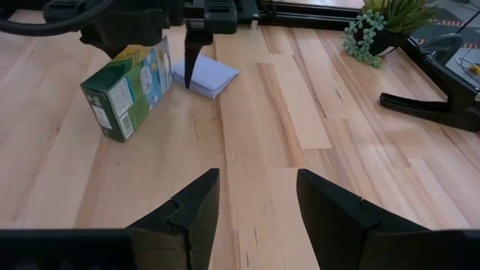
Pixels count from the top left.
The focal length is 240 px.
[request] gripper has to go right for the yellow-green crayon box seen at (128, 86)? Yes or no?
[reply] No
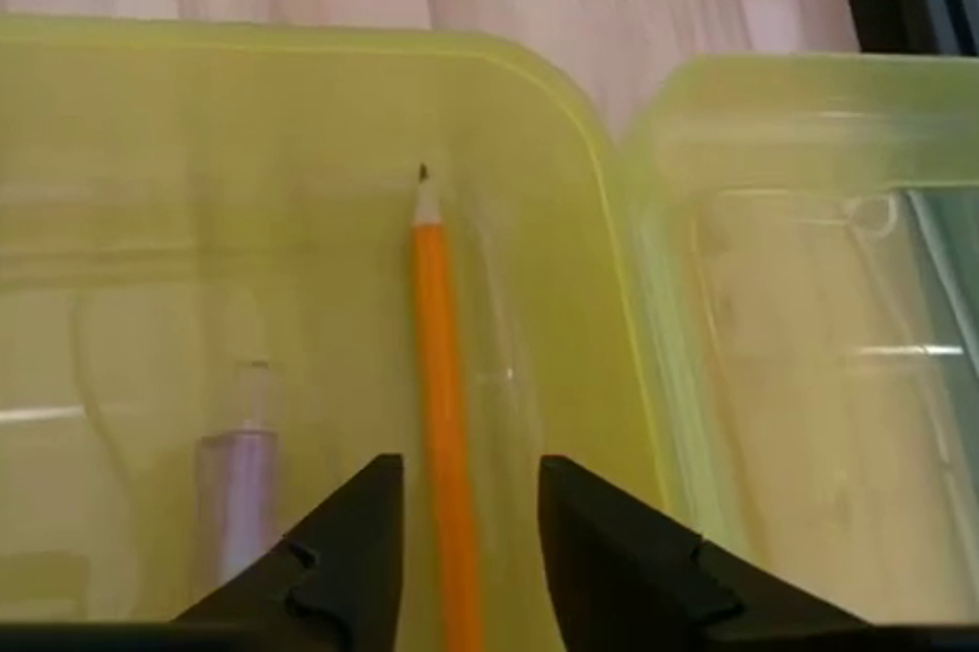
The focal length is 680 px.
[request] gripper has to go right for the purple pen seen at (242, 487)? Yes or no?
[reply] No
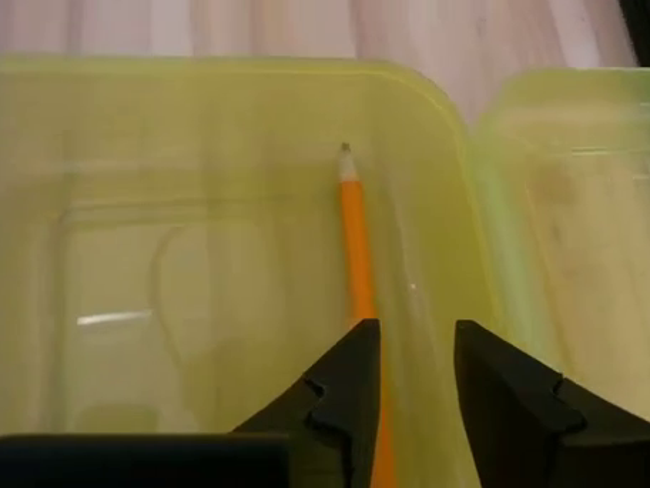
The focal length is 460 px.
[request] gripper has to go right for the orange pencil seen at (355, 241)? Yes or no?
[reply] No
